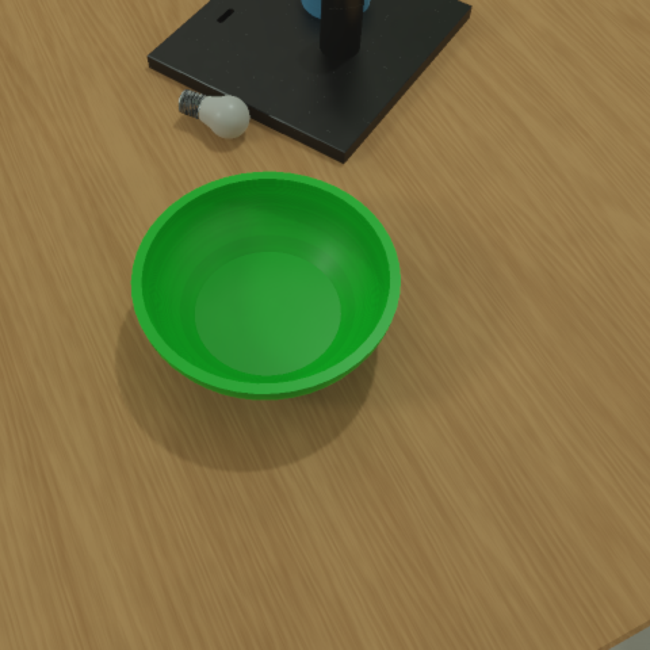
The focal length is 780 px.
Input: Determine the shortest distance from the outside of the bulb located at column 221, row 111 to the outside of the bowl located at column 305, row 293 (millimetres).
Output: 60
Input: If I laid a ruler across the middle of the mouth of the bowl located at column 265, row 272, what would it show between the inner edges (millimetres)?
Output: 109
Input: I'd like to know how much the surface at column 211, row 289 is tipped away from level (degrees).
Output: 0
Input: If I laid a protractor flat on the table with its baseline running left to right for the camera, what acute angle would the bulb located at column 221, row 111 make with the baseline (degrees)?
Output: 25
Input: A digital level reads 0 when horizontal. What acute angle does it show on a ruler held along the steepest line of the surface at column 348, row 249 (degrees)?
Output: 52
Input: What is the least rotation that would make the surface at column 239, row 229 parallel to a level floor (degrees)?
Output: 47
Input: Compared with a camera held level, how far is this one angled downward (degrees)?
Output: 59
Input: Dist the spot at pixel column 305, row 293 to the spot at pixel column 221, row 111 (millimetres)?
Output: 118
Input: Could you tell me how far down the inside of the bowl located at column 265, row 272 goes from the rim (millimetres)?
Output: 31
